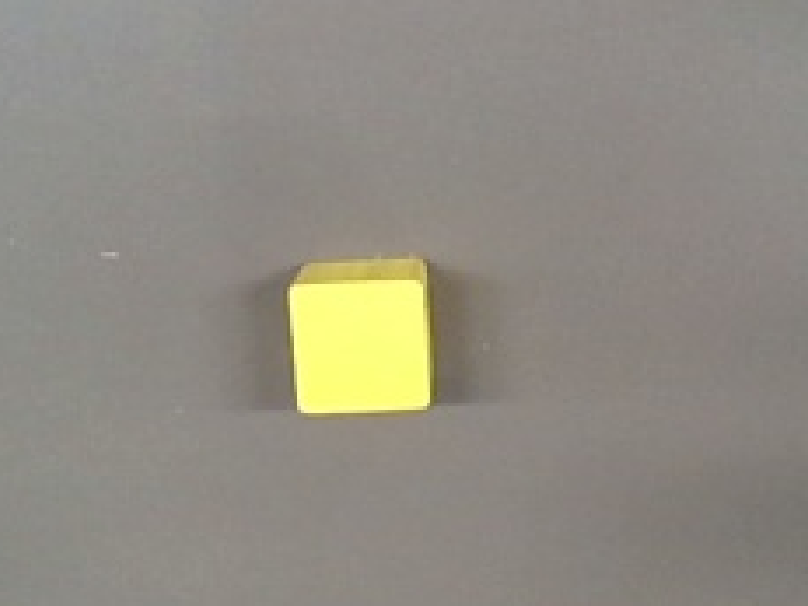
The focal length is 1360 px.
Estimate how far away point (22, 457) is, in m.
0.558
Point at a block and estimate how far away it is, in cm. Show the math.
Pixel: (362, 338)
Opposite edges: (290, 341), (433, 333)
Apparent size = √((433 - 290)² + (341 - 333)²) = 143 px
Real size ≈ 5.2 cm
Depth = focal length · real size / apparent size = 1360 · 5.2 / 143 = 49.5 cm
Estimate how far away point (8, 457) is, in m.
0.558
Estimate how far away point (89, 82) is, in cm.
53.2
